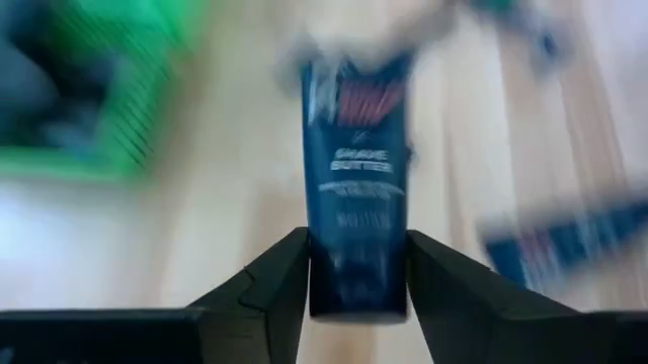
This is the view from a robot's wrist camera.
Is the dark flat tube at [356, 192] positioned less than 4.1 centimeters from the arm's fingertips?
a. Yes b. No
a
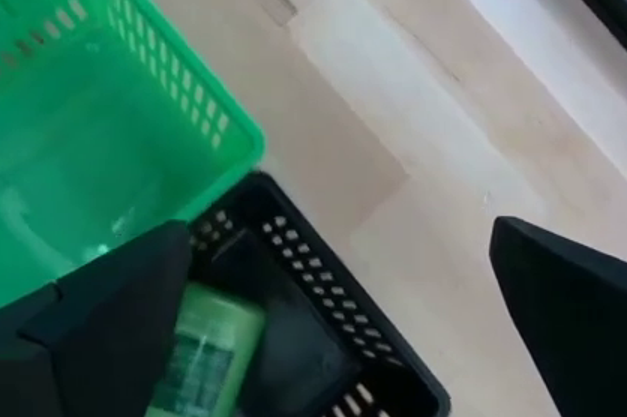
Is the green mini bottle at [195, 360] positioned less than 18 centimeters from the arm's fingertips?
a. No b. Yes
b
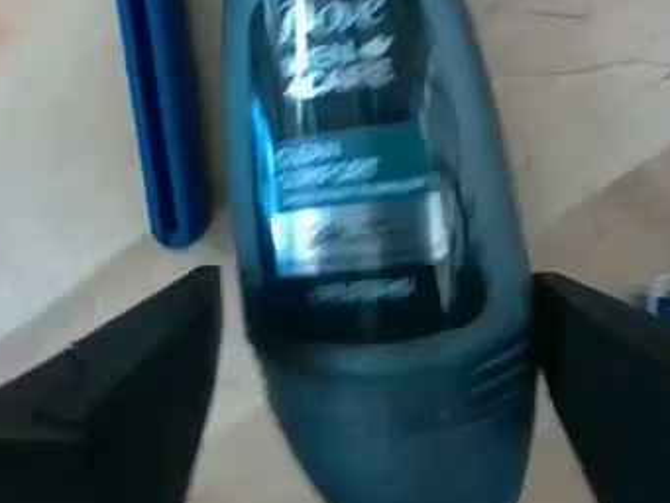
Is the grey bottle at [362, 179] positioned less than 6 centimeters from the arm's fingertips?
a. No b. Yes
b
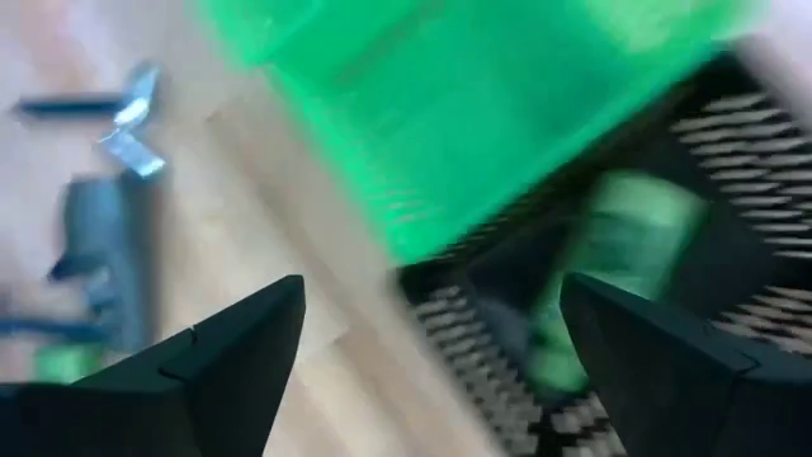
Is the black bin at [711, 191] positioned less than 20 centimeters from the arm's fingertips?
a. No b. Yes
b
